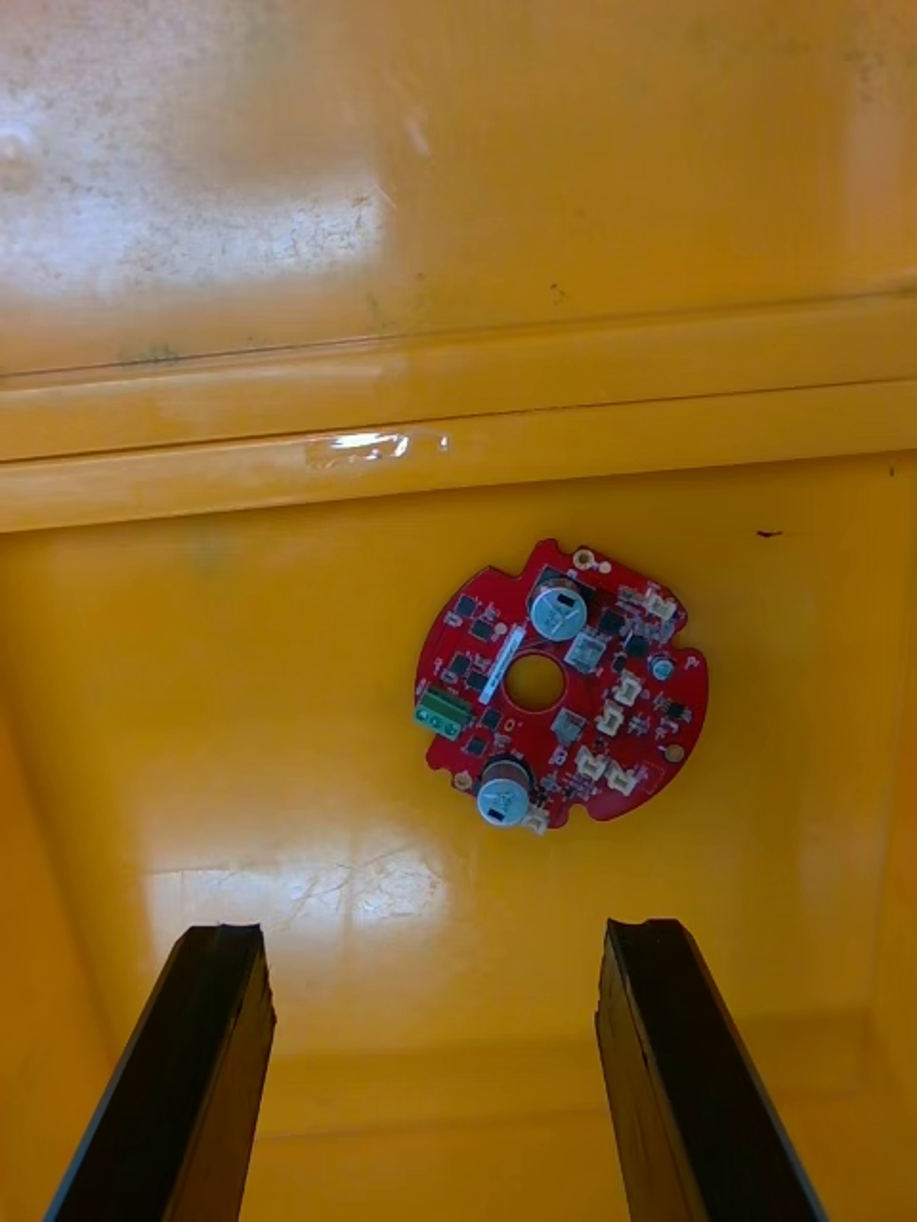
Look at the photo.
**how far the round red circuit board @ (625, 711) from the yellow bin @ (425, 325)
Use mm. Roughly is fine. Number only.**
132

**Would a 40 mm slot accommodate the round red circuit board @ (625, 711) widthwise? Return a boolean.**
false

